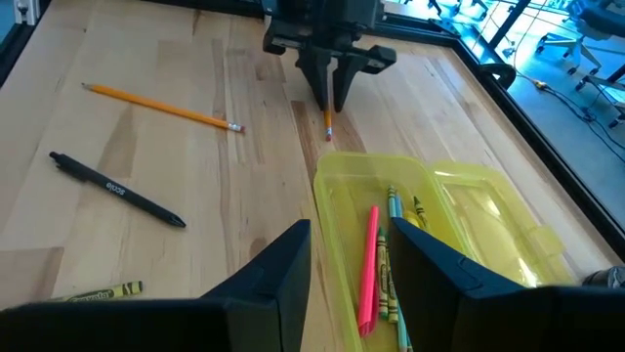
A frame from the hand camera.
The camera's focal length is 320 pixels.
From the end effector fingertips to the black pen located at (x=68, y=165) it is 31 centimeters.
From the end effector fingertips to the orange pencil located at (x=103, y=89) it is 38 centimeters.
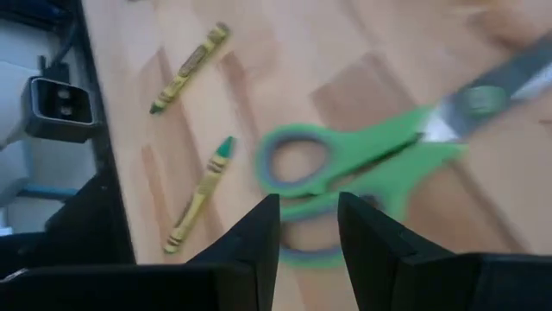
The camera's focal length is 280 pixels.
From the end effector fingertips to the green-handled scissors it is 6 centimeters.
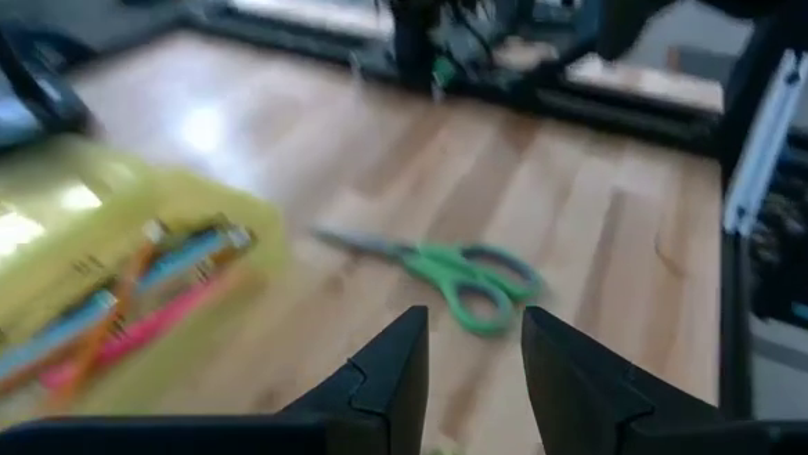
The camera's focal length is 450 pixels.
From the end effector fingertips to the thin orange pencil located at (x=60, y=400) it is 29 centimeters.
